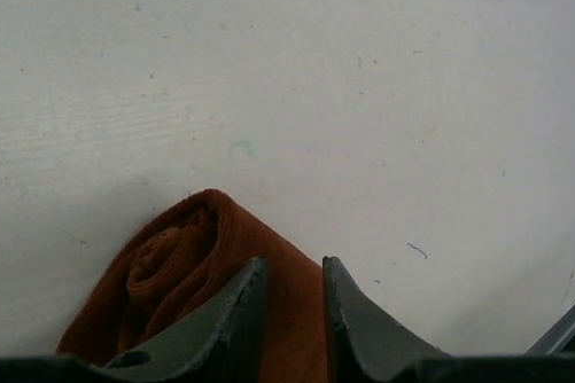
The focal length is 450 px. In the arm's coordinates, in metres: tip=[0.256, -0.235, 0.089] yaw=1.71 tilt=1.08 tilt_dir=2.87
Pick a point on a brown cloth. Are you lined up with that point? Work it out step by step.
Brown cloth: pixel (192, 249)
Going straight down, the gripper lands at: (198, 254)
Gap right in the image ≈ -0.017 m
Gap up in the image ≈ 0.003 m
Image right, in the arm's axes = (cos(yaw), sin(yaw)) = (cos(1.71), sin(1.71)) = (-0.139, 0.990)
Image up, in the arm's axes = (-sin(yaw), cos(yaw)) = (-0.990, -0.139)
Move = gap right × image right + gap up × image up = -0.017 × (-0.139, 0.990) + 0.003 × (-0.990, -0.139) = (-0.001, -0.017) m
New position = tip + move = (0.256, -0.235) + (-0.001, -0.017) = (0.255, -0.252) m
Length of the move = √((-0.001)² + (-0.017)²) = 0.017 m
Lined up (within 0.02 m)? 0.017 < 0.02, so yes
